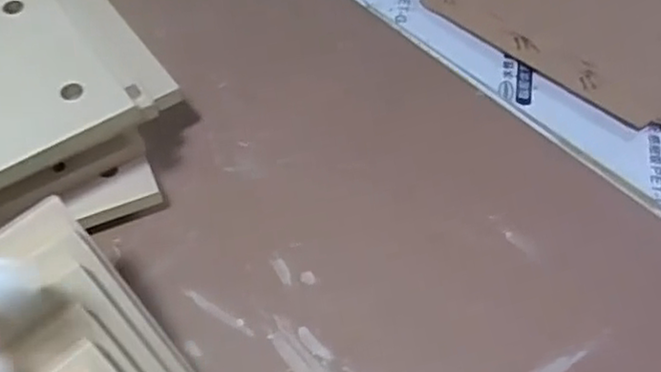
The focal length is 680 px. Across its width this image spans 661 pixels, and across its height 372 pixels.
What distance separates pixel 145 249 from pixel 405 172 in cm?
21.0

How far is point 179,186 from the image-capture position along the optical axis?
53.5cm

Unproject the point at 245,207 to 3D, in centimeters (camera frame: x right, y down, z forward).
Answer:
(-6.6, 1.8, 53.3)

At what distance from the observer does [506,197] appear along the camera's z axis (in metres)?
0.533

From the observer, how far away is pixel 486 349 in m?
0.468

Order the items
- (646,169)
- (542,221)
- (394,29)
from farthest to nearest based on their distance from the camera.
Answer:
(394,29), (646,169), (542,221)

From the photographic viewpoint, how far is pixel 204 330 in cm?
47.3

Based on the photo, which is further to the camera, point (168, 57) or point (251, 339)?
point (168, 57)

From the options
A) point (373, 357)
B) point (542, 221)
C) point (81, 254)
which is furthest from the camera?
point (542, 221)

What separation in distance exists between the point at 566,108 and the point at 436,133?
0.482ft

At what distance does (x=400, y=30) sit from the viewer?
65.9 centimetres

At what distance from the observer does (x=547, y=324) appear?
482mm

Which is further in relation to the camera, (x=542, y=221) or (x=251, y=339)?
(x=542, y=221)

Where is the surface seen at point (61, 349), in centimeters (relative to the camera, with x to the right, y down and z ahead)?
(-13.4, 8.2, 34.0)

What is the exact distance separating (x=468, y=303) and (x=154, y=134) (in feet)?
0.935

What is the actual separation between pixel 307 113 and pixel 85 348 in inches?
12.14

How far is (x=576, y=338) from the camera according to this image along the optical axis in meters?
0.475

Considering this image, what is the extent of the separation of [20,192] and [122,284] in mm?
139

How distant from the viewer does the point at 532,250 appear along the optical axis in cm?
51.2

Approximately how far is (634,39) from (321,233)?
38.2 cm

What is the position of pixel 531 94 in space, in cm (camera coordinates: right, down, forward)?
(19.0, -8.6, 63.7)

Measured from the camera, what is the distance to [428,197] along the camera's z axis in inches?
20.94

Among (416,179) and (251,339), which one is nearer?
(251,339)
